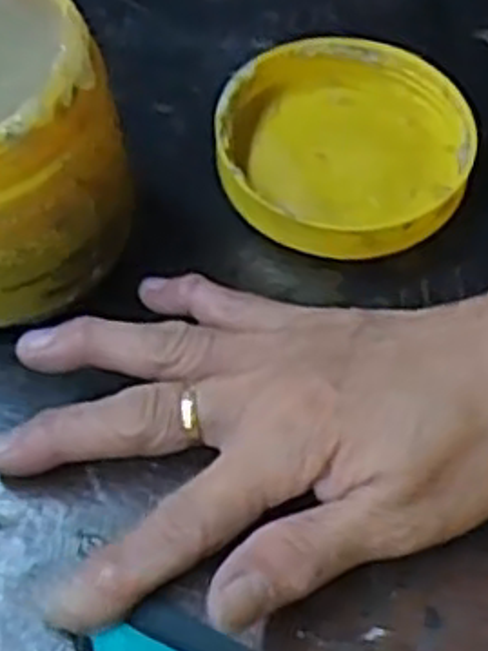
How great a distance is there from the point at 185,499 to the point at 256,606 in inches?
1.50

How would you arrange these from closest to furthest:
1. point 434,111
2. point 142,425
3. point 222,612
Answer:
point 222,612 < point 142,425 < point 434,111

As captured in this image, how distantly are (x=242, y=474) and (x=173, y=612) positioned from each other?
47mm

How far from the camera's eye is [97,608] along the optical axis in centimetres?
28.5

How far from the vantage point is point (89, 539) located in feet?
1.014

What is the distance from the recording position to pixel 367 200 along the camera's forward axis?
0.390m

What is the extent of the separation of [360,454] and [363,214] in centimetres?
13.2

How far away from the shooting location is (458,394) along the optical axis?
27.5 cm

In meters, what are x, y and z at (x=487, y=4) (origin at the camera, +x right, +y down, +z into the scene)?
(0.101, -0.131, 0.453)

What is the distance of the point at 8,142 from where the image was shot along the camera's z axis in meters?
0.311

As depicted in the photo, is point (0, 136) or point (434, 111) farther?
point (434, 111)

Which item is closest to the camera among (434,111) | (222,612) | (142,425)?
(222,612)

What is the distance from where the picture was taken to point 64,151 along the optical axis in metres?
0.328

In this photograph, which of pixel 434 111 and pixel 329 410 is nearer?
pixel 329 410

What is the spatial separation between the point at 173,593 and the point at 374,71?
23.0 centimetres

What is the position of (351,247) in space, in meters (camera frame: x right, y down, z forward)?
(0.038, -0.027, 0.375)

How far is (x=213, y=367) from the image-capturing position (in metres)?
0.317

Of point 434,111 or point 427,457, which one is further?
point 434,111

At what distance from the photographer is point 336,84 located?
428 millimetres

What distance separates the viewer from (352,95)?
0.426 meters

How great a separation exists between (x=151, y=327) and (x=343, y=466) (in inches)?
3.24

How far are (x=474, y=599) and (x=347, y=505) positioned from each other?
50 mm

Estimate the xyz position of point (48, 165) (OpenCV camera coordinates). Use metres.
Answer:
(-0.059, -0.047, 0.327)
